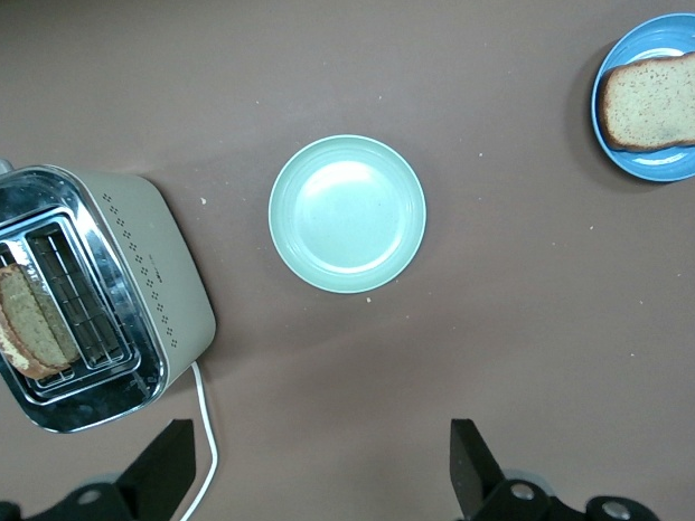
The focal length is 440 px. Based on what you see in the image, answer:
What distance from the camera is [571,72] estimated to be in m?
0.546

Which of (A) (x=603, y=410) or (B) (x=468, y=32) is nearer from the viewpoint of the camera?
(B) (x=468, y=32)

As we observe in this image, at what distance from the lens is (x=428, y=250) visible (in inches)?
22.66

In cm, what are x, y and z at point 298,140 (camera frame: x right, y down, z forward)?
(-6.3, -15.4, 55.7)

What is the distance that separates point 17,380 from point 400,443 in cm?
46.1

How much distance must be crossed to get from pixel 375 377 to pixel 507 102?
40.3cm

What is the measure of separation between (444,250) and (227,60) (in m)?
0.368

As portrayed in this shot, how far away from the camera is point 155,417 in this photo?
607mm

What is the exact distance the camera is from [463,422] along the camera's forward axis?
0.143 m

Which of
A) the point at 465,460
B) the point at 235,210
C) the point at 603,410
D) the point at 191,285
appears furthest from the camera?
the point at 603,410

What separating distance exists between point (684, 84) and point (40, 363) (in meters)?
0.758

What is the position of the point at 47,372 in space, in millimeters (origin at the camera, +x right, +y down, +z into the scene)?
(-268, 101, 386)

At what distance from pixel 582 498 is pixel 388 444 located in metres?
0.298

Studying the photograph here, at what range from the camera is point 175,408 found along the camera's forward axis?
1.984 feet

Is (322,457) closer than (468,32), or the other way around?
(468,32)

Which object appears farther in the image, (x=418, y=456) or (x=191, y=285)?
(x=418, y=456)

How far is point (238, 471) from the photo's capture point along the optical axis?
619 mm

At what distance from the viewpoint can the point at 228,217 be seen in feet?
1.871

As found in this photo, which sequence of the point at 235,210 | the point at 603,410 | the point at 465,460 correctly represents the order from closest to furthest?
the point at 465,460
the point at 235,210
the point at 603,410

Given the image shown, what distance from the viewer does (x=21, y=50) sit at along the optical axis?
0.541 meters

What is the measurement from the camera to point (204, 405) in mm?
599

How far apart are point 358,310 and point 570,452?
37.1 cm

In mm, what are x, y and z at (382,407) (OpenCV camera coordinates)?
(49, 207, 605)
